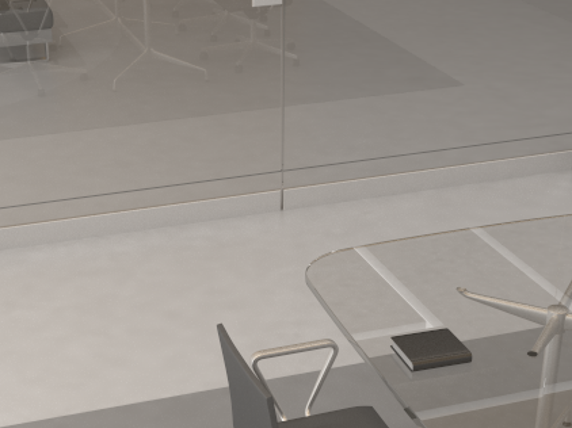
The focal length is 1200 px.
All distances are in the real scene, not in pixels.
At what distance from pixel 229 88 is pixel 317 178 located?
0.71 metres

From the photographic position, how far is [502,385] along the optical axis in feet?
10.9

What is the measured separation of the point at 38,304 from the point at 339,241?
152 cm

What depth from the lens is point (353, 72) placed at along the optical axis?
20.0ft

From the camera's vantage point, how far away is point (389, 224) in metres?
6.10

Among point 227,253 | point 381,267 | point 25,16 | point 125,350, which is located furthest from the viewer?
point 227,253

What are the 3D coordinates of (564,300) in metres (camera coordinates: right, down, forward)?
(0.86, 0.27, 3.79)

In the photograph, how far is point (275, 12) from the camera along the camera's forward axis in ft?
19.1

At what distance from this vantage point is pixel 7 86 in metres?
5.50

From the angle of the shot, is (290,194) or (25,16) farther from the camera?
(290,194)

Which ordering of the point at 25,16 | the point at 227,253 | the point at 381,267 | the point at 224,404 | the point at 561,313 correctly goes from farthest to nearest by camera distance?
the point at 227,253 > the point at 25,16 > the point at 224,404 > the point at 381,267 > the point at 561,313

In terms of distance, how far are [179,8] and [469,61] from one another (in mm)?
1593

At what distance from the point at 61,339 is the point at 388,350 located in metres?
1.94

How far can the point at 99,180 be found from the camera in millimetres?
5837

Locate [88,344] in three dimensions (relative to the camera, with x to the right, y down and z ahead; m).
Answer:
(-0.82, 0.54, 4.94)

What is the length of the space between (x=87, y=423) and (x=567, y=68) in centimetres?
346

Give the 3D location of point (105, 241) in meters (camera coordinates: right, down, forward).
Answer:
(-0.89, 0.14, 5.88)

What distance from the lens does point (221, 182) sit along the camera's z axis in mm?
6075

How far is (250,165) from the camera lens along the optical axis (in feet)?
20.0

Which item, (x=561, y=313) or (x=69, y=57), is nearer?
(x=561, y=313)

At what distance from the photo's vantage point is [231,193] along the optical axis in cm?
611

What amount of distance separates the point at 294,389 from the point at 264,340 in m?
0.41

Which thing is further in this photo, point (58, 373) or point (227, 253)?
point (227, 253)
